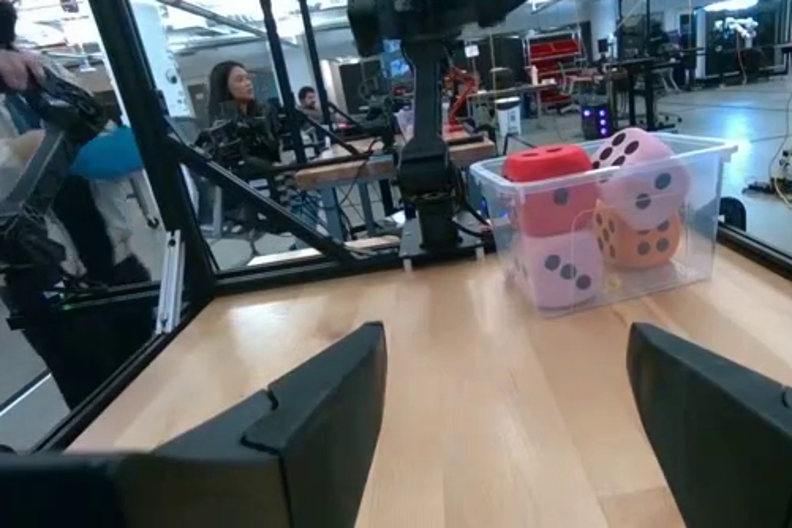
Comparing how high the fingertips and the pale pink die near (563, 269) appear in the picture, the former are lower.
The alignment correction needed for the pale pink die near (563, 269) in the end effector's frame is 0.091 m to the right and 0.144 m down.
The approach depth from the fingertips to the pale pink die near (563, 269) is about 0.400 m.
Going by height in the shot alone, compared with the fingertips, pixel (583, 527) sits lower.
